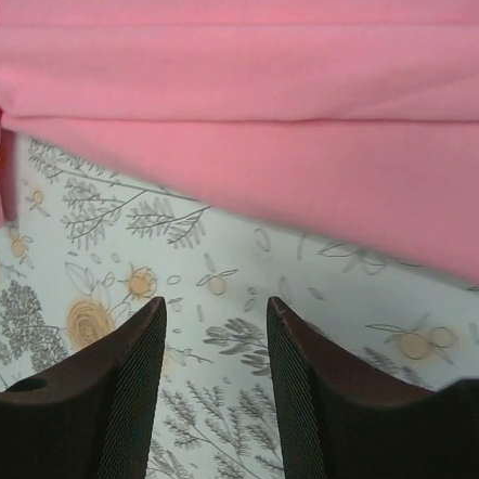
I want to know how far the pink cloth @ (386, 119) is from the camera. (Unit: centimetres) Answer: Around 15.5 cm.
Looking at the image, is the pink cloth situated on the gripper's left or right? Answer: Right.
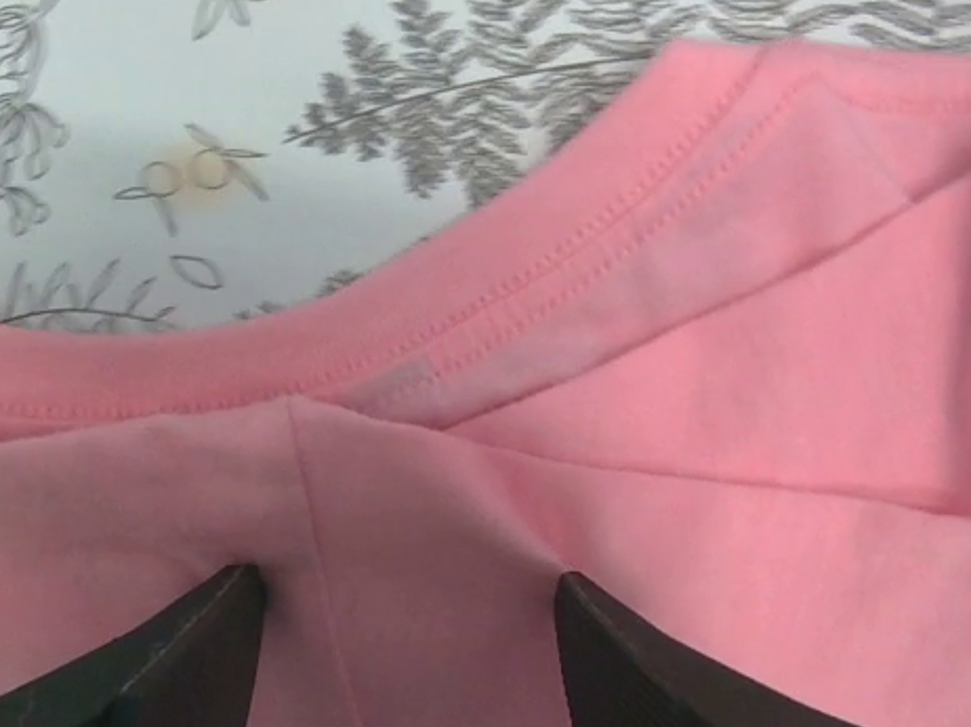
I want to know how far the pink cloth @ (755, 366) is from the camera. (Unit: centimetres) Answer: Around 14.6 cm.
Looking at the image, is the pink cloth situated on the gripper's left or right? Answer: Right.
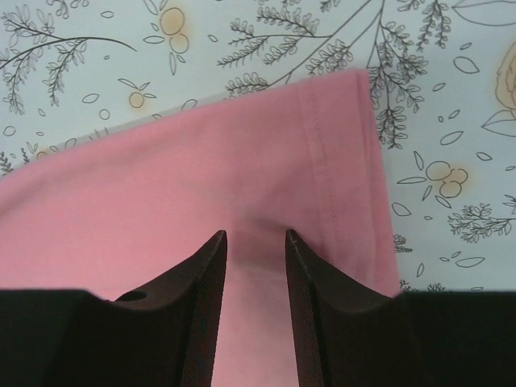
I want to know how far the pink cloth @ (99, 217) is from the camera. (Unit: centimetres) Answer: Around 18.6 cm.
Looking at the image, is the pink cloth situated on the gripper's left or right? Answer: Left.
